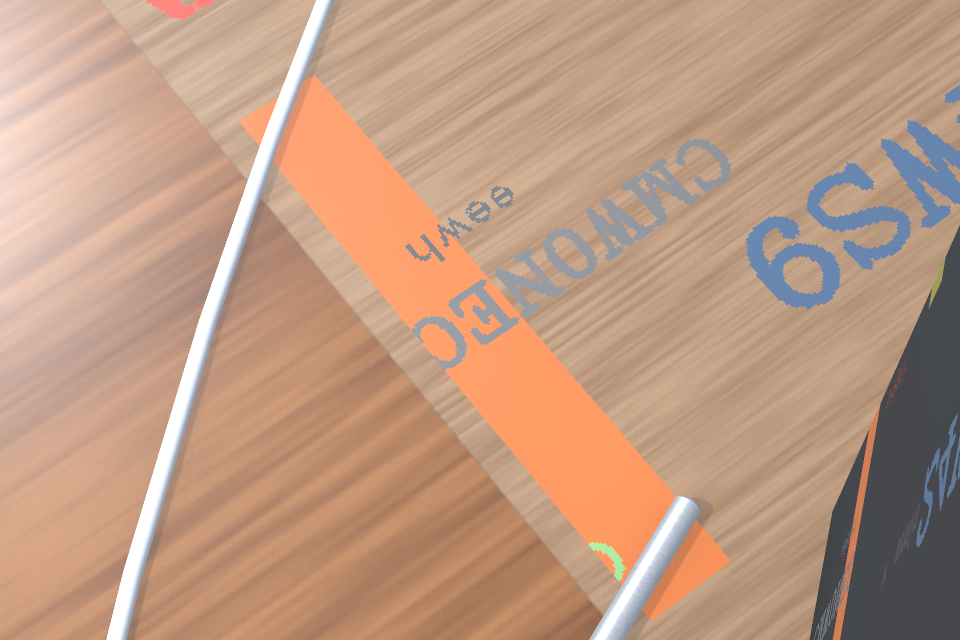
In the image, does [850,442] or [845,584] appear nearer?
[845,584]

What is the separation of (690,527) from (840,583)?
4.5 cm

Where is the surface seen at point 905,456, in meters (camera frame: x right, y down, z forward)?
(0.060, 0.019, 0.268)

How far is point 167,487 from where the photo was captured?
0.364 meters

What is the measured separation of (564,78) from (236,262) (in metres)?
0.082

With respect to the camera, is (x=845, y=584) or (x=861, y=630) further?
(x=845, y=584)

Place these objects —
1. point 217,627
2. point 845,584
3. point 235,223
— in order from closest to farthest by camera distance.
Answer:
point 845,584 → point 217,627 → point 235,223

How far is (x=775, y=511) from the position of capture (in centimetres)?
36.4

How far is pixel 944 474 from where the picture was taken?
22.6 centimetres

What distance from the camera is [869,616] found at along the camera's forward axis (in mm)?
268

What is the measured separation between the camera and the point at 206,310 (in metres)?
0.380

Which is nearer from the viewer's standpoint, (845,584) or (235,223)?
(845,584)

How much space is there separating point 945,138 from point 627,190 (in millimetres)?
69

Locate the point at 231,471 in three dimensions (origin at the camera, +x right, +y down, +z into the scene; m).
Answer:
(-0.048, 0.029, 0.368)

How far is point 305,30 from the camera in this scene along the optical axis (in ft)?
1.346

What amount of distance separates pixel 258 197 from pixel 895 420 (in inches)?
6.09

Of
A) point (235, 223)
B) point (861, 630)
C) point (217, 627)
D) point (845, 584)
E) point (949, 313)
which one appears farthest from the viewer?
point (235, 223)

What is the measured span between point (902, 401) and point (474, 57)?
0.157 metres

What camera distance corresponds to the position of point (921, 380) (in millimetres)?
269

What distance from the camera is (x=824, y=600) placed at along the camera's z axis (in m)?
0.340

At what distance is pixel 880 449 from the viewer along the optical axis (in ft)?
0.992

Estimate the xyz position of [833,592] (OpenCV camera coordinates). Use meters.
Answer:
(0.061, 0.047, 0.327)

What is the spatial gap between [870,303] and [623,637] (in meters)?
0.088
